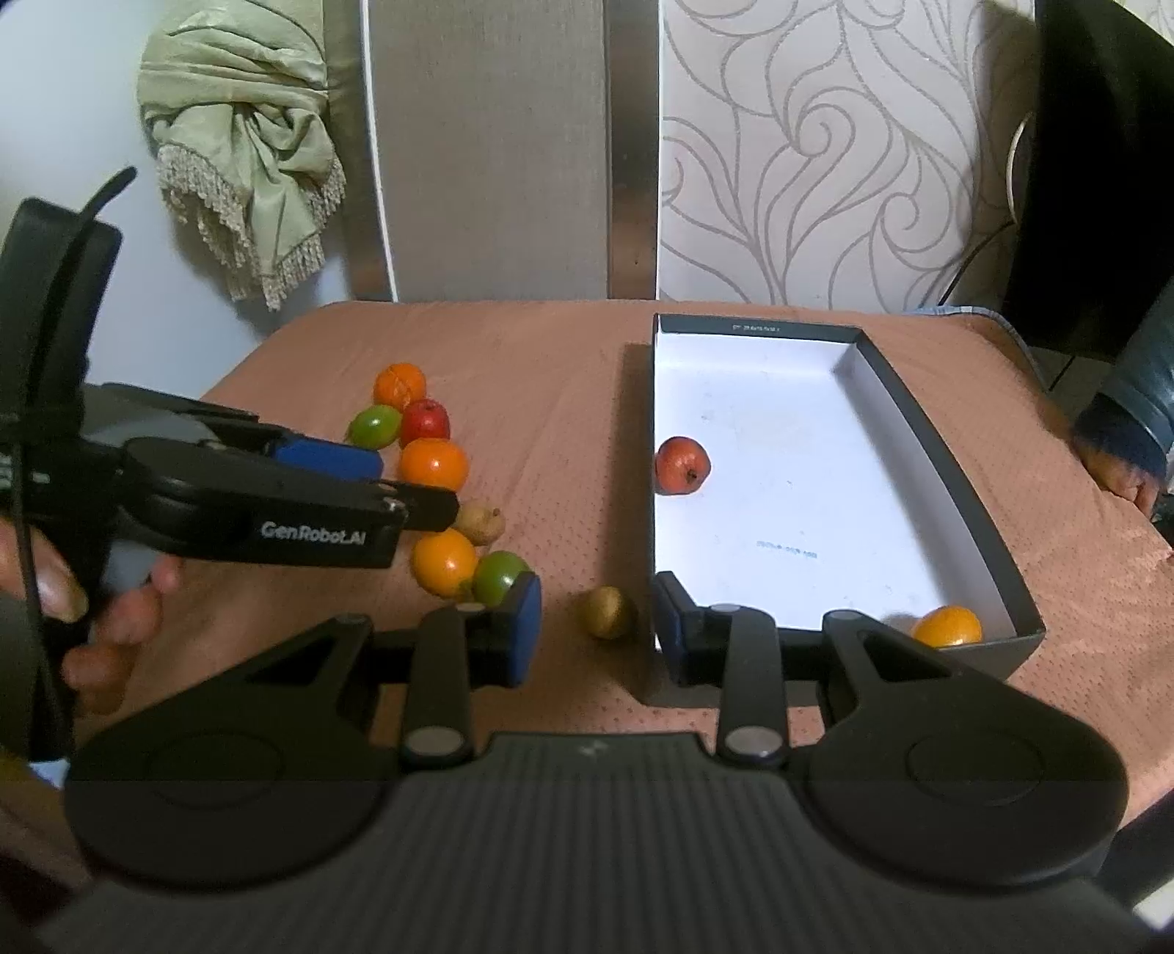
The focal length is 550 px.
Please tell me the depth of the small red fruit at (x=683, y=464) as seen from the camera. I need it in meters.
0.29

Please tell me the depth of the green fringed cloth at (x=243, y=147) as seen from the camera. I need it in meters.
0.43

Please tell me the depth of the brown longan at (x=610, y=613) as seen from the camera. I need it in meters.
0.22

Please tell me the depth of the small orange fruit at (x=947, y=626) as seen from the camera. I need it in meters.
0.19

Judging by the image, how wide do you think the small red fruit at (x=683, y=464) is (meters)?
0.03

